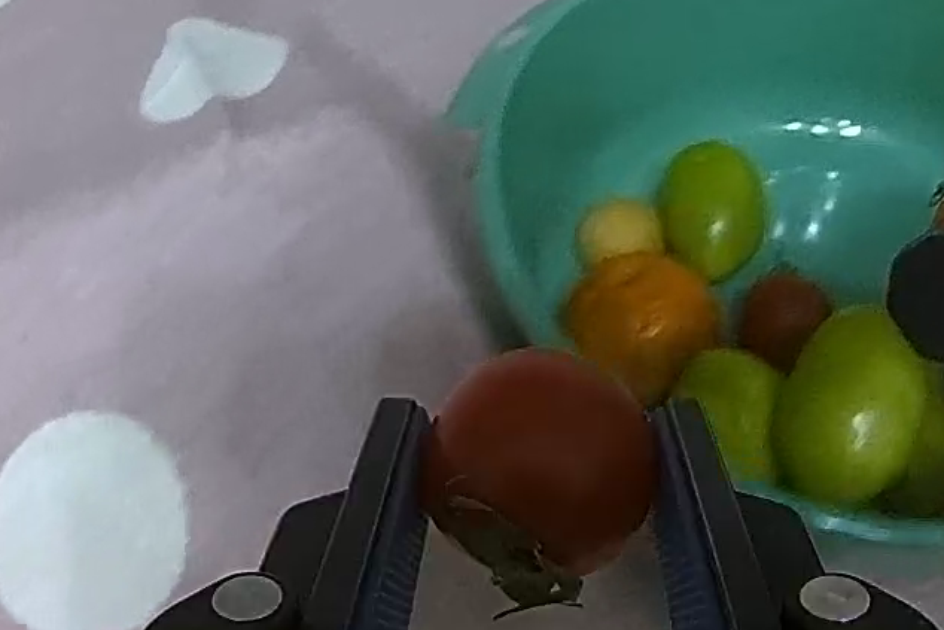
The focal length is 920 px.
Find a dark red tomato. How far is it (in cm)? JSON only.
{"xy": [538, 471], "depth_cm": 10.2}
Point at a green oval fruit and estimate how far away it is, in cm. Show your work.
Position in the image: (712, 195)
Edges: (704, 141), (718, 280)
Apparent span = sqrt((718 - 704)**2 + (280 - 141)**2) = 140 px
Actual span ~ 4.3 cm
Distance from the camera = focal length * actual span / apparent span = 920 * 4.3 / 140 = 28.3 cm
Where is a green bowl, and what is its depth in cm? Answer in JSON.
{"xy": [852, 61], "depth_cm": 30.6}
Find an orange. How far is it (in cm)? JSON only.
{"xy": [638, 316], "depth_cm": 23.4}
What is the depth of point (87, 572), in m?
0.22
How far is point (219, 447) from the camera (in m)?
0.24
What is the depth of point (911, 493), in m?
0.20
